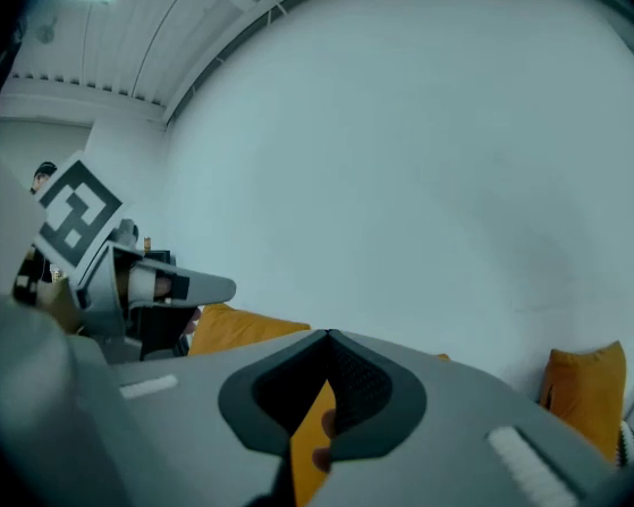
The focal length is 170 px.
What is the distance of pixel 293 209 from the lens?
0.54 meters

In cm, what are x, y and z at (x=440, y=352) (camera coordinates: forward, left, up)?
(32.8, -29.8, -24.7)

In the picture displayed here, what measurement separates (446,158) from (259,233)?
0.63 meters

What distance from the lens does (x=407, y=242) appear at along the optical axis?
37.0 centimetres

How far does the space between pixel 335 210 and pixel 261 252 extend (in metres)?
0.33

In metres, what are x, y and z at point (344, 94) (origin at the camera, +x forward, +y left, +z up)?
(0.421, -0.077, 0.506)

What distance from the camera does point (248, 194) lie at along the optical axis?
26.23 inches

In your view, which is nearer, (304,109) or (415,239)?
(415,239)

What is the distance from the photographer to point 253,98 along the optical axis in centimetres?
66.3

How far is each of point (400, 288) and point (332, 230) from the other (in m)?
0.23

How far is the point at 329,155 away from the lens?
0.46 m

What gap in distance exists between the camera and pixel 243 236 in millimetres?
693

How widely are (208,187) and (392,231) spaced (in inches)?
39.44

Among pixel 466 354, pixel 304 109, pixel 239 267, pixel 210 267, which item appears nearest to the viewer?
pixel 466 354

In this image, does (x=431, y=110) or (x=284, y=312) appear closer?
(x=431, y=110)

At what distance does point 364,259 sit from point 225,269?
675mm

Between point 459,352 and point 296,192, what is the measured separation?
643mm

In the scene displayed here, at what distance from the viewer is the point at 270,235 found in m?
0.60

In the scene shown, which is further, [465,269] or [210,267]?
[210,267]

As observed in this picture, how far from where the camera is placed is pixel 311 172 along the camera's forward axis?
0.50 meters

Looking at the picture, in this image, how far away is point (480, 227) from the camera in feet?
0.92

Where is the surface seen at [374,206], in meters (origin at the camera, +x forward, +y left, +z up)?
(0.406, -0.144, 0.117)

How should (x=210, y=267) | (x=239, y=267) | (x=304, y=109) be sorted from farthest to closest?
(x=210, y=267), (x=239, y=267), (x=304, y=109)
